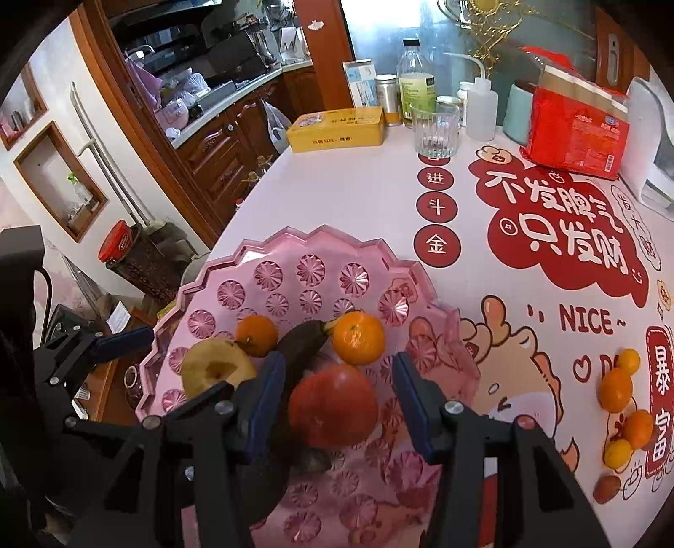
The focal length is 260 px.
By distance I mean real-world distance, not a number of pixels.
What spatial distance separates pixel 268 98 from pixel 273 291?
5.886 ft

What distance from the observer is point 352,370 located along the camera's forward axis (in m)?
0.166

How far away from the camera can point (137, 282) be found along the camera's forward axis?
945 millimetres

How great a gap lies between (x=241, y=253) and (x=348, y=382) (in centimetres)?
16.0

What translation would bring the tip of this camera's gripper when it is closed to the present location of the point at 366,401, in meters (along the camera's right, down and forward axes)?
(0.017, 0.034, 0.022)

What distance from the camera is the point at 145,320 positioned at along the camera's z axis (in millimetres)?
959

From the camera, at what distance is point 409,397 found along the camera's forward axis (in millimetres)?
85

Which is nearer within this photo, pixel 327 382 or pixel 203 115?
pixel 327 382

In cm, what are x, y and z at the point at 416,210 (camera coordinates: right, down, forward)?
(10.1, -10.3, 31.0)

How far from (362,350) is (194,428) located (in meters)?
0.129

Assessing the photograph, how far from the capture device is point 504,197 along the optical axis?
295mm

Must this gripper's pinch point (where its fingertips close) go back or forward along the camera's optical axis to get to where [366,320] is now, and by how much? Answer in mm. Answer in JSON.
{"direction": "forward", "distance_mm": 56}

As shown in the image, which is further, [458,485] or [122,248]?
[122,248]

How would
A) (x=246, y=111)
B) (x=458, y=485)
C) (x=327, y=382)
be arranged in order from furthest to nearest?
(x=246, y=111)
(x=327, y=382)
(x=458, y=485)

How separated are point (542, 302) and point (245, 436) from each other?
0.939ft

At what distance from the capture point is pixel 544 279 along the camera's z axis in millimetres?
222

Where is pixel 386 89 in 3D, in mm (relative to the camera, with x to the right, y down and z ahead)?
(96, -396, 391)

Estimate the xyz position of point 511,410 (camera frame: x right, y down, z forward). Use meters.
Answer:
(0.151, 0.105, 0.169)

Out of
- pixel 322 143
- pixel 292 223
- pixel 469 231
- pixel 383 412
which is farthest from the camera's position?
pixel 322 143

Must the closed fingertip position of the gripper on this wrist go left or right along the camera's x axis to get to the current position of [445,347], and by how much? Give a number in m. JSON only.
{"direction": "right", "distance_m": 0.068}

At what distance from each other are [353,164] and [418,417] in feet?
1.339

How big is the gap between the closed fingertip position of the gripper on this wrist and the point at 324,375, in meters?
0.038

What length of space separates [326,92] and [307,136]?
185mm

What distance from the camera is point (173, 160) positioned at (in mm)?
794

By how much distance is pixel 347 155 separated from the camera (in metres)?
0.415

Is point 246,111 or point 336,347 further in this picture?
point 246,111

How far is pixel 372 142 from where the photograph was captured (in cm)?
41.2
